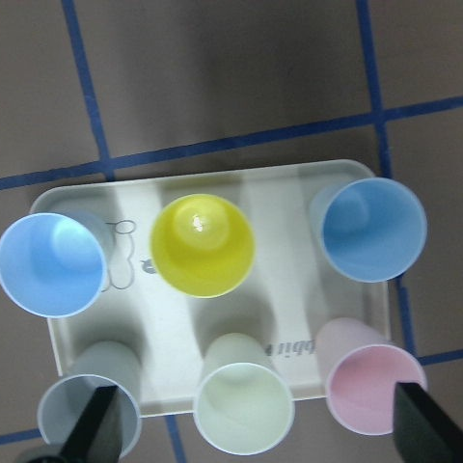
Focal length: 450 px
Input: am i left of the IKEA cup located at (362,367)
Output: yep
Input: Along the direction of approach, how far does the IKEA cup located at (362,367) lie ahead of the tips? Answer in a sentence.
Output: The forward offset of the IKEA cup located at (362,367) from the gripper's fingertips along the approach axis is 16.9 centimetres.
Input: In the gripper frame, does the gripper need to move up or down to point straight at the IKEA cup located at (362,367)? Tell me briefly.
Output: Go down.
